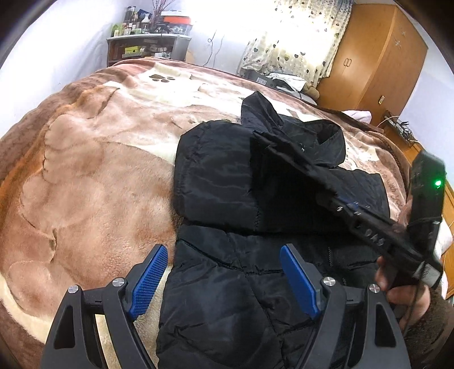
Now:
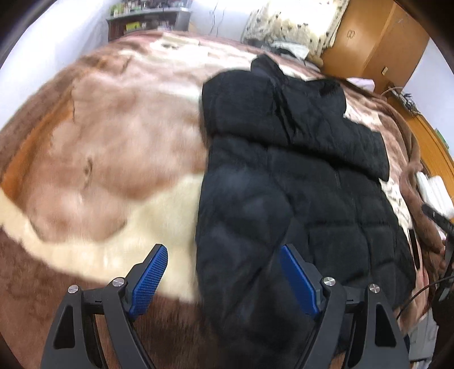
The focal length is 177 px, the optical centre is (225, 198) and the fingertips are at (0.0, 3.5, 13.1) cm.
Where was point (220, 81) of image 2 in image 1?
[198, 138]
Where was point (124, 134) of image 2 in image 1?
[86, 205]
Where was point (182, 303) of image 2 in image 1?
out of view
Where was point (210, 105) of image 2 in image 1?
[182, 174]
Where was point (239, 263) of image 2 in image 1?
out of view
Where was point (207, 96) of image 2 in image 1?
[182, 158]
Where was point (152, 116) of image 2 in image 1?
[118, 181]
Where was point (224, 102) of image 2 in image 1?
[200, 170]
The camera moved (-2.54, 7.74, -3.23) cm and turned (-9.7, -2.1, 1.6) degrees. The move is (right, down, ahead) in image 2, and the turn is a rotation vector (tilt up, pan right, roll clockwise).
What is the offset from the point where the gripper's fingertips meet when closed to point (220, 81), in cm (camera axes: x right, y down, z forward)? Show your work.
Match in image 1: (198, 138)
Lens distortion: too large to triangulate
Estimated depth ≈ 25.0 cm
Right of the camera ≈ -0.9 cm
Down from the camera ≈ -19.7 cm
Offset = (right, down, depth) - fingertips = (-0.9, -19.7, 25.0) - (0.0, 3.5, 13.1) = (-0.9, -23.2, 11.9) cm
Would closing now pinch that exact spot? no
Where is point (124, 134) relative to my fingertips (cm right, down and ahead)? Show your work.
Match in image 1: (86, 205)
Lens distortion: too large to triangulate
Estimated depth ≈ 21.2 cm
Right of the camera ≈ -14.6 cm
Down from the camera ≈ -9.3 cm
Offset = (right, down, depth) - fingertips = (-14.6, -9.3, 21.2) - (0.0, 3.5, 13.1) = (-14.6, -12.8, 8.1) cm
Would closing now pinch that exact spot? no
